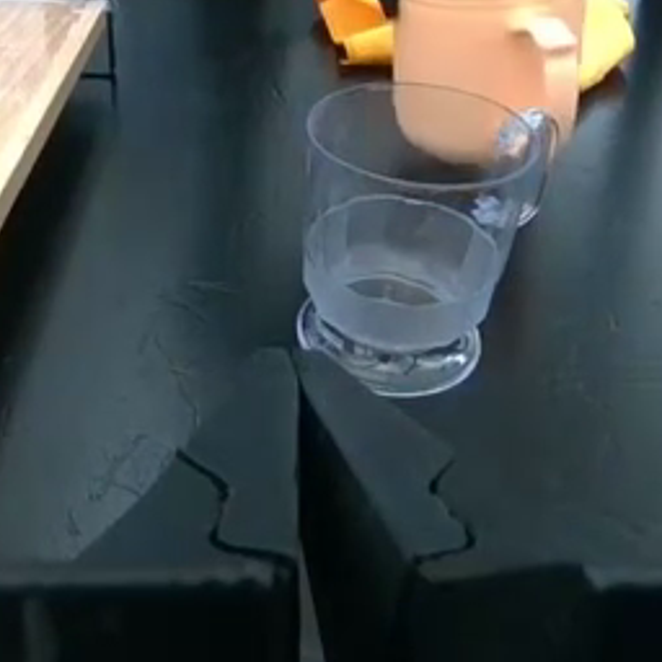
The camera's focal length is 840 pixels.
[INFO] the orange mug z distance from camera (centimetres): 35.1
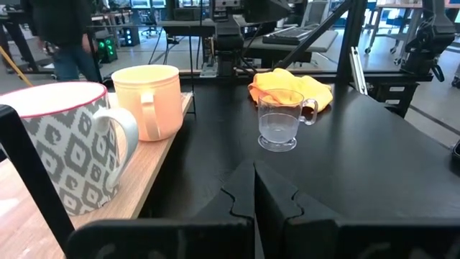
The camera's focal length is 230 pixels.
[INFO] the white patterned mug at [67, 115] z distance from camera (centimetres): 15.0
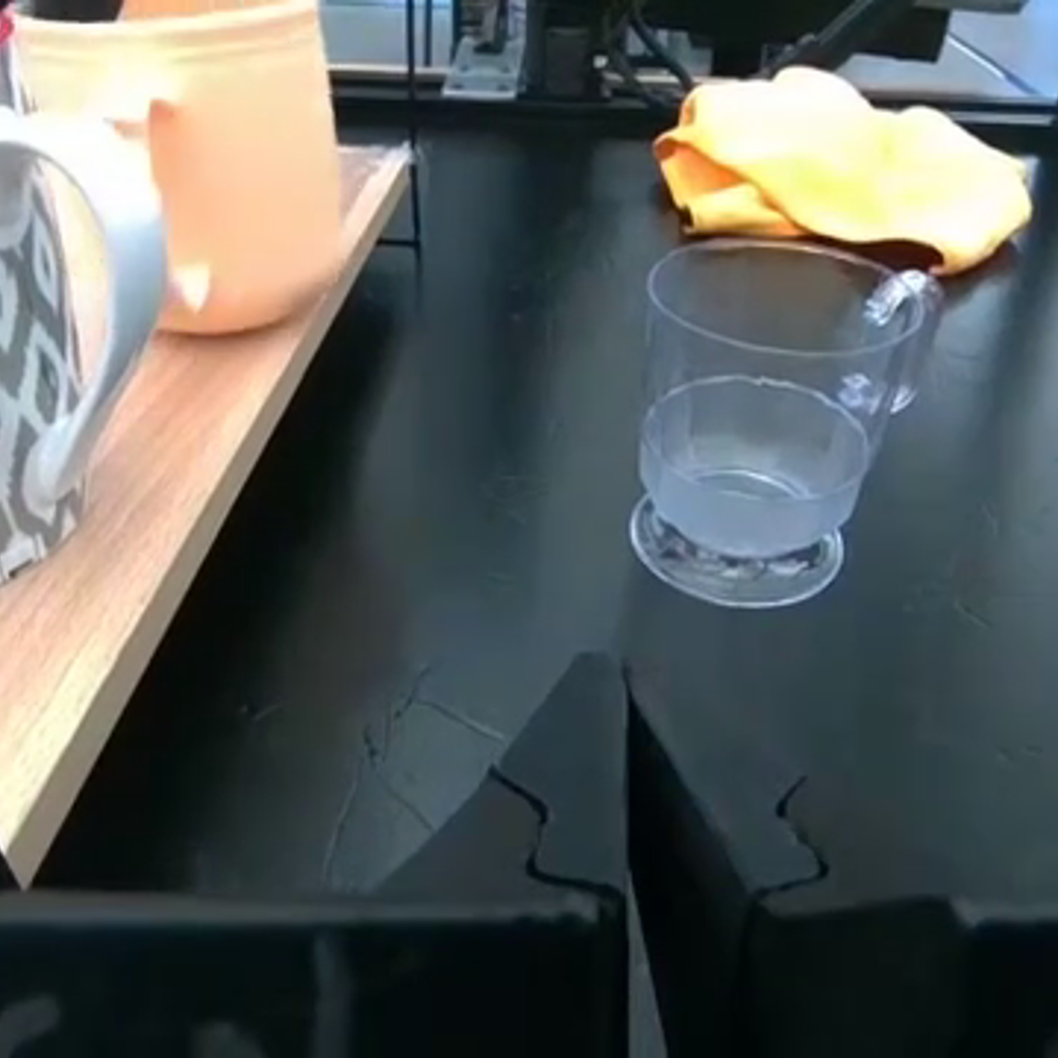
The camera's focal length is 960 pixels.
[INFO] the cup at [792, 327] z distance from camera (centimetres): 27.5
